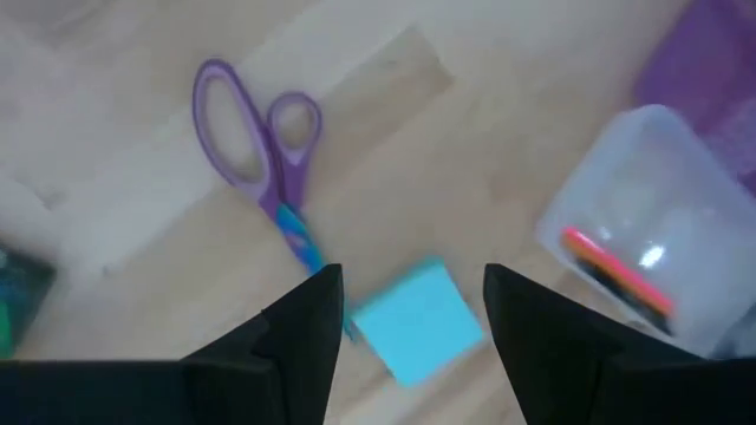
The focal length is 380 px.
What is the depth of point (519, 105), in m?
0.282
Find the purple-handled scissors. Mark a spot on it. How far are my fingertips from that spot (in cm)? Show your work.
Where the fingertips would meet: at (416, 282), depth ≈ 11.0 cm
Purple-handled scissors: at (277, 193), depth ≈ 24.5 cm
Forward = object depth - fingertip depth = 24.5 - 11.0 = 13.5 cm
Right of the fingertips ≈ -7.7 cm
Down from the fingertips ≈ -3.4 cm
Total distance = √(forward² + right² + down²) = √(13.5² + (-7.7)² + (-3.4)²) = 15.9 cm
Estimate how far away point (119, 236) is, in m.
0.235
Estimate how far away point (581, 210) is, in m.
0.311
